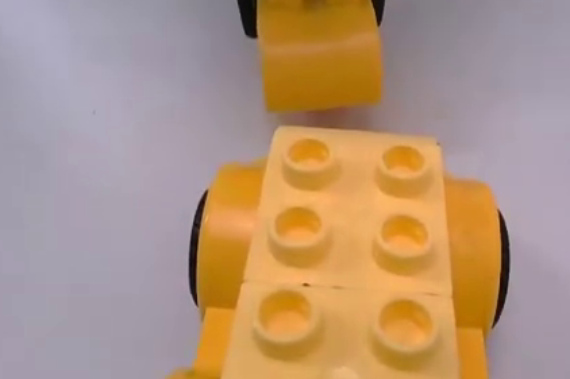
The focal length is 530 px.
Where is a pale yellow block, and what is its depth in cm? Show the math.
Pixel: (351, 215)
Endpoints: (261, 202), (444, 216)
Size in pixels = sqrt((444 - 261)**2 + (216 - 202)**2) = 184 px
Real size ~ 3.0 cm
Depth = focal length * real size / size in pixels = 530 * 3.0 / 184 = 8.6 cm
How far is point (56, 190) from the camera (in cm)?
14.1
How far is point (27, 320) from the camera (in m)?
0.12
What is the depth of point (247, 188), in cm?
9.9
